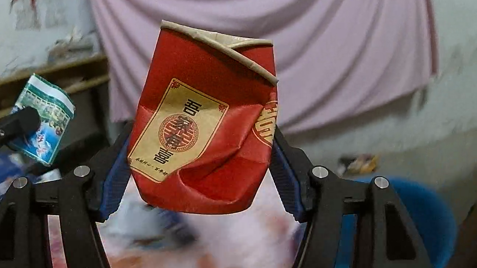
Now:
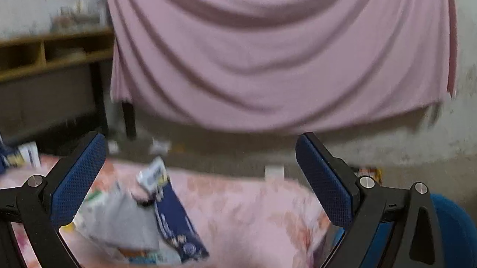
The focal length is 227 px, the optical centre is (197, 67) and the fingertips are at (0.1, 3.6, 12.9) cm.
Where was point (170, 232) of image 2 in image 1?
[172, 224]
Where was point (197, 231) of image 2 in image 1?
[194, 224]
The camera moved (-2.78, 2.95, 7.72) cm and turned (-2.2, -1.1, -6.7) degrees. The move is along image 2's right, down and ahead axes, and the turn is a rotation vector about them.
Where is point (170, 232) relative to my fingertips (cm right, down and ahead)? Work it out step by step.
Same point in image 1: (172, 224)
Lens distortion: too large to triangulate
Depth by eye ~ 17.8 cm
Right of the camera ~ -2.7 cm
Down from the camera ~ 16.2 cm
Offset = (right, down, depth) - fingertips = (-2.7, 16.2, 17.8) - (0.1, 3.6, 12.9) = (-2.8, 12.6, 4.9) cm
Between the fingers? no
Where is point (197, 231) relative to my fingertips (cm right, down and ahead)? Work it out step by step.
Same point in image 1: (194, 224)
Lens distortion: too large to triangulate
Depth by eye ~ 20.0 cm
Right of the camera ~ 0.0 cm
Down from the camera ~ 17.9 cm
Offset = (right, down, depth) - fingertips = (0.0, 17.9, 20.0) - (0.1, 3.6, 12.9) = (-0.1, 14.3, 7.1) cm
Between the fingers? no
